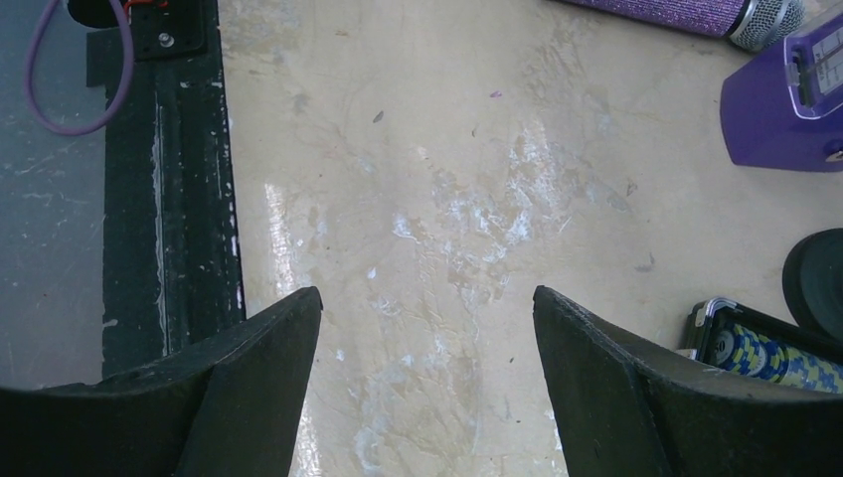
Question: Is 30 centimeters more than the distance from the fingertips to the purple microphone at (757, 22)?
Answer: no

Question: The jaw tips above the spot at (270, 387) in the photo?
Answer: yes

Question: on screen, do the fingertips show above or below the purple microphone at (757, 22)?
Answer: below

